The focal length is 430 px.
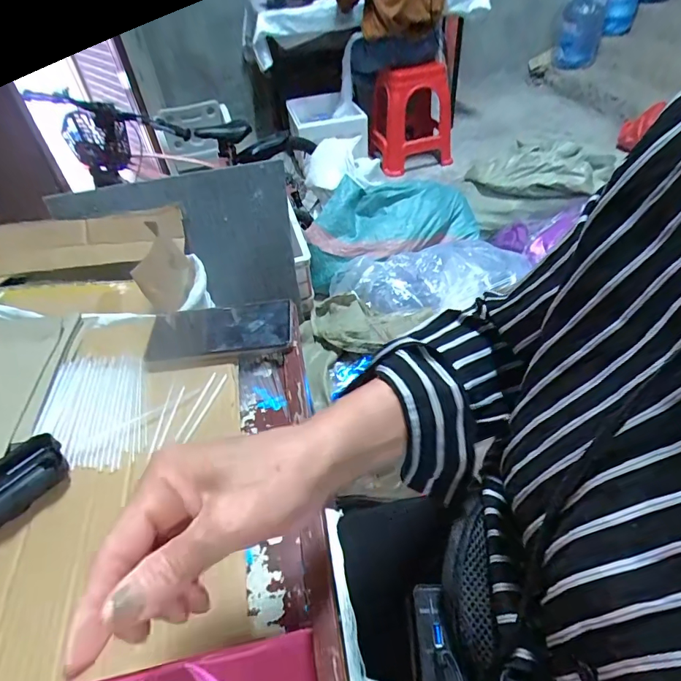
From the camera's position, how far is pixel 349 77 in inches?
92.34

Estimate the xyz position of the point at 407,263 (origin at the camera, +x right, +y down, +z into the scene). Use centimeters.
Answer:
(21.2, -24.4, 136.6)

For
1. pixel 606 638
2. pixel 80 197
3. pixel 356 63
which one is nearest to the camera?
pixel 606 638

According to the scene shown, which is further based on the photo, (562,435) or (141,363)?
(141,363)

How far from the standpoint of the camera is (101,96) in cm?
219.9

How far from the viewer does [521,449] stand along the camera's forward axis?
0.895 feet

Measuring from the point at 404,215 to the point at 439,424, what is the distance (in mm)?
1429

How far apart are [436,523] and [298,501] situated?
335mm

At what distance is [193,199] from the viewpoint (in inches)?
41.89

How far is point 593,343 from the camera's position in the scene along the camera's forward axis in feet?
0.778

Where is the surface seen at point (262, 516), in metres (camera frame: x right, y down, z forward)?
(-0.038, 0.087, 0.211)

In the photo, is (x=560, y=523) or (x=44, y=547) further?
(x=44, y=547)

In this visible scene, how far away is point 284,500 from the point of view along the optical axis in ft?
0.716

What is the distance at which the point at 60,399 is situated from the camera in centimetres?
47.5

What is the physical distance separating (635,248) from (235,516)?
0.241 m

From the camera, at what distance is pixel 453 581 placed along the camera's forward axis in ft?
1.031

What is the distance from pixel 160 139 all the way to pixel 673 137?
6.281ft

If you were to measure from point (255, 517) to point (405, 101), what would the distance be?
2461mm

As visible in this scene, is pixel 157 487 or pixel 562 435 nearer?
pixel 157 487

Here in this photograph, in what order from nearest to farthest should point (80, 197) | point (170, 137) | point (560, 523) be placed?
point (560, 523) → point (80, 197) → point (170, 137)

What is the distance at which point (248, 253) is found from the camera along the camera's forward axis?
133.3 cm

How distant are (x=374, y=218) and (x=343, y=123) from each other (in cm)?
105.9

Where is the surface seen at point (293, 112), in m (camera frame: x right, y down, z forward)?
(-0.256, -1.238, 2.344)
